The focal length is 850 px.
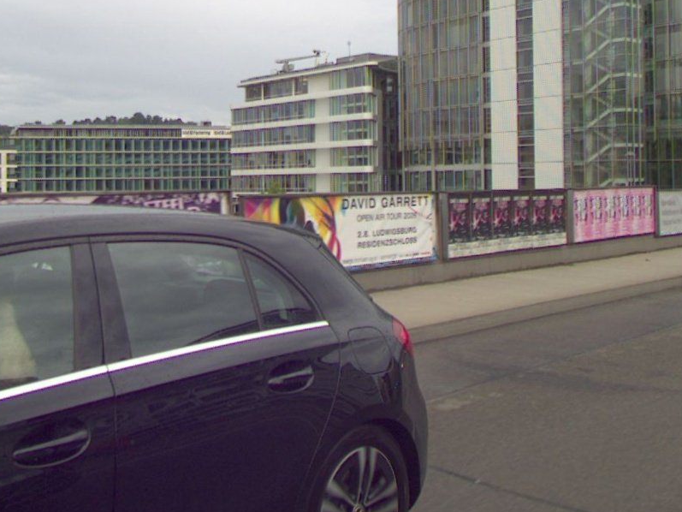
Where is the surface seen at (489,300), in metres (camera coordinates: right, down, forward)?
(1.72, 0.44, 10.08)

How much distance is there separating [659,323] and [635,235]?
26.1 feet

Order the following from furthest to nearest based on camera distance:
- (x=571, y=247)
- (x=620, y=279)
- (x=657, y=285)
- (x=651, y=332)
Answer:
(x=571, y=247) → (x=657, y=285) → (x=620, y=279) → (x=651, y=332)

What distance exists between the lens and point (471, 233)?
12.5 metres

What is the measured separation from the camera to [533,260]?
46.1 feet

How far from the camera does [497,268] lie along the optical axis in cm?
1308

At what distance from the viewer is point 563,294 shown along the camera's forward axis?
10.8m

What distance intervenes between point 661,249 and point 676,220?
55.3 inches

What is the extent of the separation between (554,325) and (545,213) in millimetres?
5060

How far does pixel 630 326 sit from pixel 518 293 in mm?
1519

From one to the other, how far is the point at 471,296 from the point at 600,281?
2.73 m

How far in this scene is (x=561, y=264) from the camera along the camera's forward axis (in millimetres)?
14216

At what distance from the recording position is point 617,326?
953 centimetres

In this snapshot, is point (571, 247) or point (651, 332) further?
point (571, 247)

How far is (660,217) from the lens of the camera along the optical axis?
1803 cm

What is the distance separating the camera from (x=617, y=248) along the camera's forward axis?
16578 millimetres

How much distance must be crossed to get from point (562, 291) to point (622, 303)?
766mm

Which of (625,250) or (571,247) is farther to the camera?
(625,250)

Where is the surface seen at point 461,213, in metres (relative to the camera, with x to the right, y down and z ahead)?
(1.76, -0.59, 12.19)

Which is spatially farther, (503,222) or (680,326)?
(503,222)

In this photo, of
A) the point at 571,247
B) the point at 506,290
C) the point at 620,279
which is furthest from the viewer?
the point at 571,247

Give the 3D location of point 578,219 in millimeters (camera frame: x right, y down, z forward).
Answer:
(4022, -643, 15098)

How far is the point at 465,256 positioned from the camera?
1245 cm
